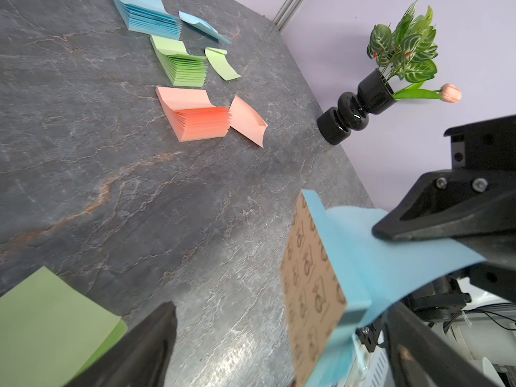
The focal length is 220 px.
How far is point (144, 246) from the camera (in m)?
0.213
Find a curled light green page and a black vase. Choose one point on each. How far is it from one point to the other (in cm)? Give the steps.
Curled light green page: pixel (215, 54), depth ≈ 41.7 cm
Black vase: pixel (372, 100), depth ≈ 51.3 cm
Gap in the image plane ≈ 34.7 cm
Depth gap = 51.3 − 41.7 = 9.6 cm
Straight-line distance = √(gap in the image plane² + depth gap²) = √(34.7² + 9.6²) = 36.0 cm
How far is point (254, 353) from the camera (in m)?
0.240
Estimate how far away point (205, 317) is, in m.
0.223
